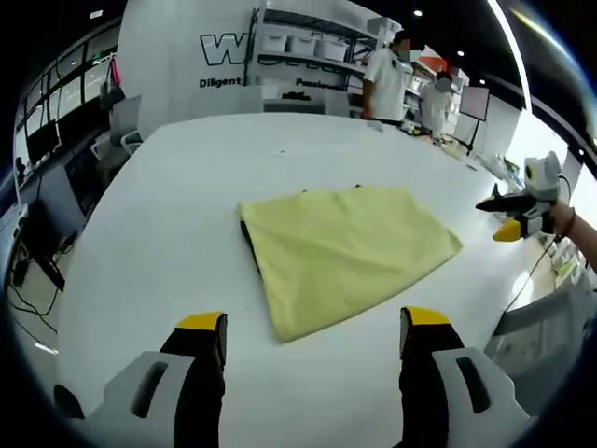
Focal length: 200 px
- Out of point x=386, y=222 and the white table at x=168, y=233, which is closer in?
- The white table at x=168, y=233.
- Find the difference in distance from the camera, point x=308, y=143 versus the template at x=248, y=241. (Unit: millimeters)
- ~331 millimetres.
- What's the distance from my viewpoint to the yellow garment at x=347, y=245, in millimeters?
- ~268 millimetres.
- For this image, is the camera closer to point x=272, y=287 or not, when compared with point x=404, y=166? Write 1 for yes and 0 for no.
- 1
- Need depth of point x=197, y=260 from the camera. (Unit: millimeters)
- ~217 millimetres.
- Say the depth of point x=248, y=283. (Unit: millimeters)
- ~208 millimetres.
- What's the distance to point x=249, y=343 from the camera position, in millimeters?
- ~157 millimetres.
